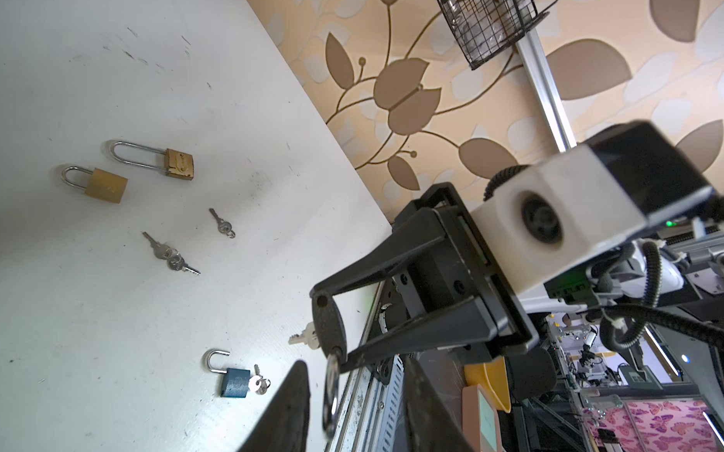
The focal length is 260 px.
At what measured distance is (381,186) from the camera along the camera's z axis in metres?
0.72

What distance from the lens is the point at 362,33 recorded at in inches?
22.13

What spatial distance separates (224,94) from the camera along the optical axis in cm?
39.4

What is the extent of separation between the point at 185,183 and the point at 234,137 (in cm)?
11.2

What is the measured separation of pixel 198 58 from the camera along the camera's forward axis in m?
0.38

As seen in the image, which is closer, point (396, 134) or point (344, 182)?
point (344, 182)

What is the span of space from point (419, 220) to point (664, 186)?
0.296ft

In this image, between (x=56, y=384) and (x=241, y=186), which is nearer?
(x=56, y=384)

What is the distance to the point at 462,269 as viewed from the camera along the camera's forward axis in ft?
0.46

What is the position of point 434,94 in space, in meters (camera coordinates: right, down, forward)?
(0.160, -0.274, 0.579)

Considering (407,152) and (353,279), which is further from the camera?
(407,152)

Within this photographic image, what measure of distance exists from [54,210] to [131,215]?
49 millimetres

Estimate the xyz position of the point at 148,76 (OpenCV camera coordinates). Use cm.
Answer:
(-26.0, -17.0, 31.0)

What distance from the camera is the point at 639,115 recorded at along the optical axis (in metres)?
0.49

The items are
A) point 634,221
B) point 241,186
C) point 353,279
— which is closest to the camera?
point 634,221

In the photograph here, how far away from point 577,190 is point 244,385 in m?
0.31

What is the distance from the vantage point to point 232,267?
31.1 centimetres

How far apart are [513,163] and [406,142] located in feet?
0.81

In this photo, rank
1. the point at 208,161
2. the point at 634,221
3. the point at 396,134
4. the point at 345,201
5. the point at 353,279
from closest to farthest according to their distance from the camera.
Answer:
the point at 634,221, the point at 353,279, the point at 208,161, the point at 345,201, the point at 396,134

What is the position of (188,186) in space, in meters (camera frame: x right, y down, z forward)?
(-0.206, -0.044, 0.304)

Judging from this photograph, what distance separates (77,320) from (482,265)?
29.9 cm

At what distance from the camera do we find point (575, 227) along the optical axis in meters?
0.08

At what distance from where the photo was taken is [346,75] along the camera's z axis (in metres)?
0.61
